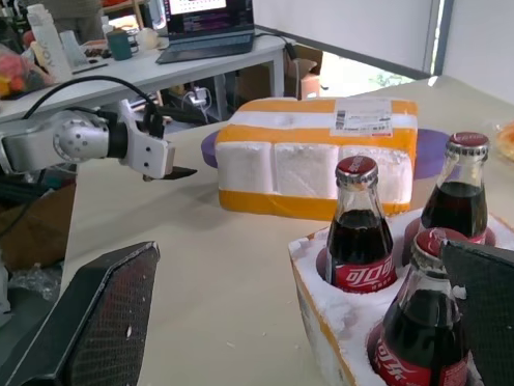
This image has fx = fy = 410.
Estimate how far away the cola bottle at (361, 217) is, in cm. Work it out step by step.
True size ≈ 10.0 cm
Opposite edges: (361, 156), (361, 293)
Size in the image = 293 - 156 = 137 px
Depth = focal length × true size / size in the image = 410 × 10.0 / 137 = 29.9 cm
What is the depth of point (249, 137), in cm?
51.5
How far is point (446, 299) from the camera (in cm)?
21.1
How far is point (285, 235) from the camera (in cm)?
51.3
